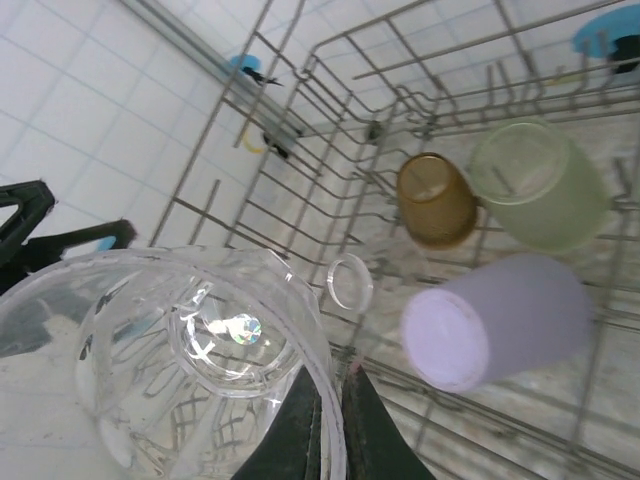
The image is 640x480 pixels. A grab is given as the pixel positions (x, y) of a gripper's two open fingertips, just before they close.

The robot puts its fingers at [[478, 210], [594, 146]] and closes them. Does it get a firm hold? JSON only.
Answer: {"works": true}

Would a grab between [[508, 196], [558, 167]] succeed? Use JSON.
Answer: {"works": false, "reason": "too_narrow"}

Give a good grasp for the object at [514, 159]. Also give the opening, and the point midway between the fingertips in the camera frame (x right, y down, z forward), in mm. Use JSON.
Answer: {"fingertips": [[474, 216], [601, 143]], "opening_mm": 86, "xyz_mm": [138, -38, 257]}

